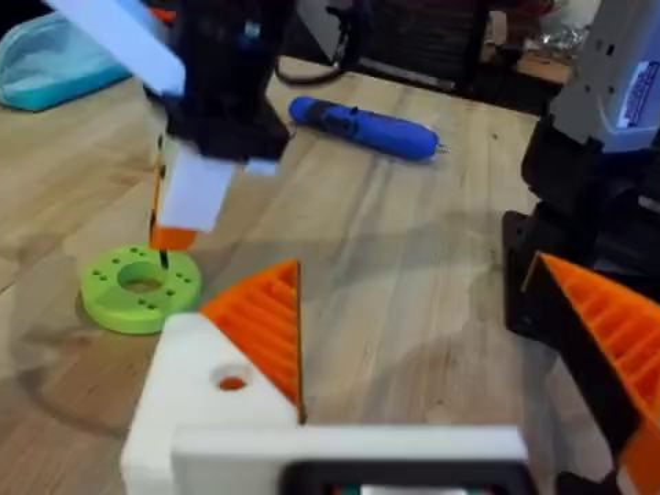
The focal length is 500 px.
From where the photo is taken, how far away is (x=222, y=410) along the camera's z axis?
0.335 ft

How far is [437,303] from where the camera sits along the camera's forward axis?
17.59 inches

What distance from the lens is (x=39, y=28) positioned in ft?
1.92

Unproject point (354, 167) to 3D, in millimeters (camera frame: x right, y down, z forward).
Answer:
(29, -100, 629)

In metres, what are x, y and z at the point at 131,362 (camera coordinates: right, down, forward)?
(-0.136, 0.079, 0.333)

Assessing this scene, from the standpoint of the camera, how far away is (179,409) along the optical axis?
102 millimetres

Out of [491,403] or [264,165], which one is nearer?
[264,165]

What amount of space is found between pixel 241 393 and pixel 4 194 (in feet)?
1.52

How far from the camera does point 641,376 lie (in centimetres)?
12.1

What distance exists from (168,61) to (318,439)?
0.19m

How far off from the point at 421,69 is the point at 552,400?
1.57m

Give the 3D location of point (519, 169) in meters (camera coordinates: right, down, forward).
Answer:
(0.258, -0.106, 0.710)

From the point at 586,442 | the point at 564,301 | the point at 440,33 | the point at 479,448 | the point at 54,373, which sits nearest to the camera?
the point at 479,448

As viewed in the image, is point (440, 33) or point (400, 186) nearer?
point (400, 186)

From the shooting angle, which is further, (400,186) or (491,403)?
(400,186)

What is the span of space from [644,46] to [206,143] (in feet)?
0.93

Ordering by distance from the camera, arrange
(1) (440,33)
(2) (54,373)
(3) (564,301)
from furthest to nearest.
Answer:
(1) (440,33)
(2) (54,373)
(3) (564,301)

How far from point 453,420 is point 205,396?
280 millimetres

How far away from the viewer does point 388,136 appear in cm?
65.6

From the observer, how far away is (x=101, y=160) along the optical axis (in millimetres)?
538

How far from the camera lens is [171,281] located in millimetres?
375

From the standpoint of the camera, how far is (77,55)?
64.4 centimetres

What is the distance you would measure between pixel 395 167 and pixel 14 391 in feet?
1.60
